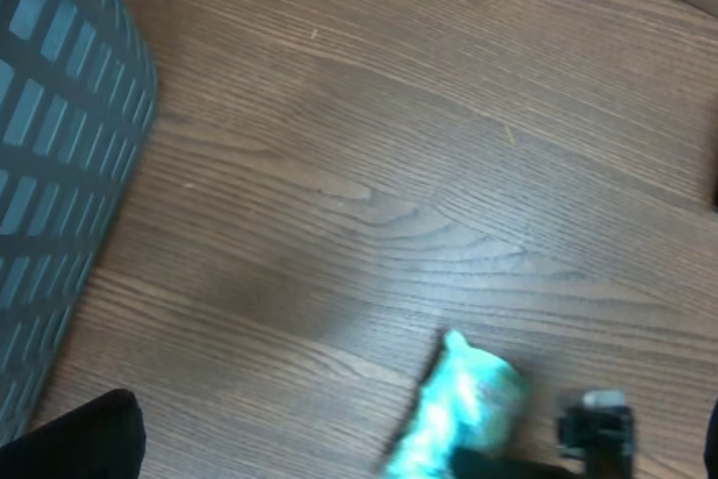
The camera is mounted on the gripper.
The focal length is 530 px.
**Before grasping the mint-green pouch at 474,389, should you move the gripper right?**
Yes.

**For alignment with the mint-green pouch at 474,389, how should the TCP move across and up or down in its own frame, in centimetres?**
4.2 cm to the right, 20.7 cm down.

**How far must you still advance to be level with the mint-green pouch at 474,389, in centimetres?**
23.4 cm.

